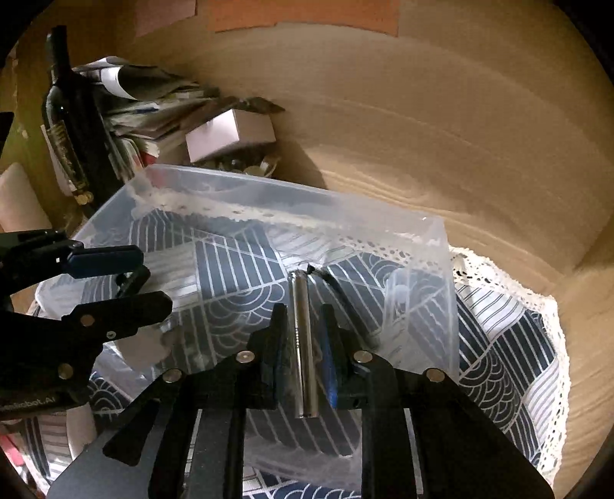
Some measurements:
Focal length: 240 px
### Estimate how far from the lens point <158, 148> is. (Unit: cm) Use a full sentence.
From where the picture was taken, point <158, 148> is about 19.8 centimeters away.

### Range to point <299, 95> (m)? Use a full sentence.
The camera is separated from point <299, 95> by 0.208 meters.

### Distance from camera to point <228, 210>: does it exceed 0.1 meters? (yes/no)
Yes.

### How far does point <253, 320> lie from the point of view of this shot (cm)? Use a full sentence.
Measured from the camera, point <253, 320> is 17.2 centimeters away.

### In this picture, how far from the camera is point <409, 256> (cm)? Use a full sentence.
Relative to the camera, point <409, 256> sits at a depth of 18.8 centimeters.

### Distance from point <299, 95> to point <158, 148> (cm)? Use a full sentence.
The estimated distance from point <299, 95> to point <158, 148> is 15.7 centimeters.

